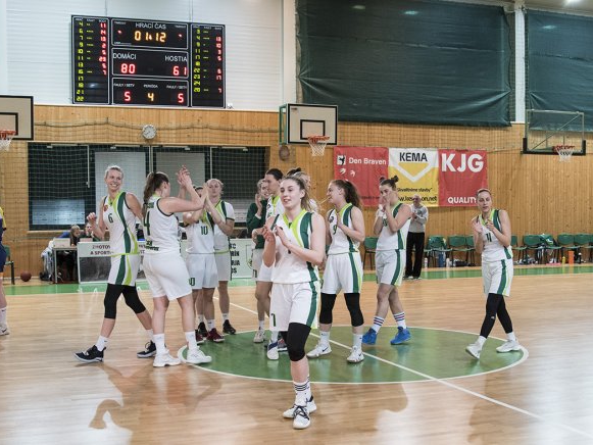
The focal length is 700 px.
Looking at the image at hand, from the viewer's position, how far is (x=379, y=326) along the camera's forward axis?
26.7 feet

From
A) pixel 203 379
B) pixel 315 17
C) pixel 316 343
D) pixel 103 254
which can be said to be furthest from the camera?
pixel 315 17

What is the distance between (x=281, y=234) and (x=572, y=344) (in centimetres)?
482

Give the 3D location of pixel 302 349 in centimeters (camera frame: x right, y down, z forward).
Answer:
(4, 92, 508)

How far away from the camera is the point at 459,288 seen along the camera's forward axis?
45.9 feet

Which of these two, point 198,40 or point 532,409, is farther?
point 198,40

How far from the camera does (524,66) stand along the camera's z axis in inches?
812

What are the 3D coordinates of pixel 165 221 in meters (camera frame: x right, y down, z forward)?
(-1.25, -0.01, 6.74)

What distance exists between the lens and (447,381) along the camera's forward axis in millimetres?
6377

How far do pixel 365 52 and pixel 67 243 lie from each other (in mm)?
9244

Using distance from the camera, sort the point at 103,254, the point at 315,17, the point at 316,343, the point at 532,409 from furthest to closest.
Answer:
the point at 315,17 > the point at 103,254 > the point at 316,343 > the point at 532,409

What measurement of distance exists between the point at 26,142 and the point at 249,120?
17.6 ft

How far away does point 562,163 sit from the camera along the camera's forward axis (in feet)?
69.1

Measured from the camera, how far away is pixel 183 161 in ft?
58.3

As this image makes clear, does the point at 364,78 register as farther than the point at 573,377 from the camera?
Yes

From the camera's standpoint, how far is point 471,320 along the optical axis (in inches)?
390

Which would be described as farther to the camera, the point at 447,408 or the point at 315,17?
the point at 315,17

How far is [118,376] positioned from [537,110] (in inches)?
653

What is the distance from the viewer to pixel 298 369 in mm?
5106

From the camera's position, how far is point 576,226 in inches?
831

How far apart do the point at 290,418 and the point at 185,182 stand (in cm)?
242

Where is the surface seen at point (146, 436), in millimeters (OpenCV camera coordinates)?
(-1025, 1462, 4802)

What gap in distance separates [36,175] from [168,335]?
9.42m
